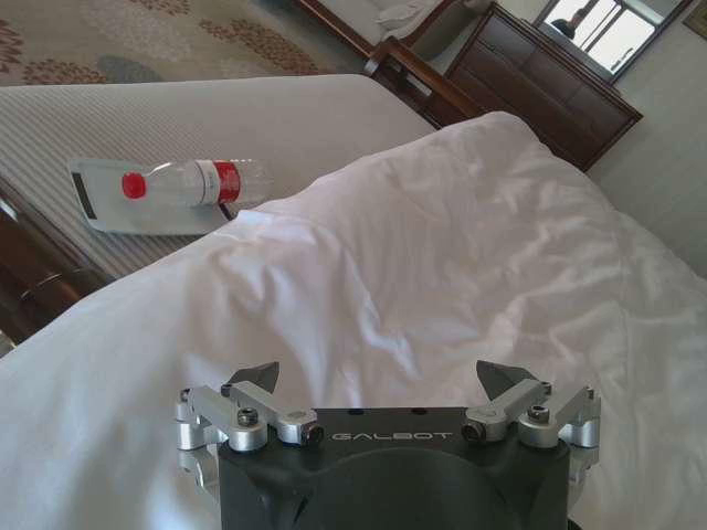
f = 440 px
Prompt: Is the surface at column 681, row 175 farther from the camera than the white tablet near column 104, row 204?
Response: yes

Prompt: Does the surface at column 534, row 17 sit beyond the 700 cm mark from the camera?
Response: no

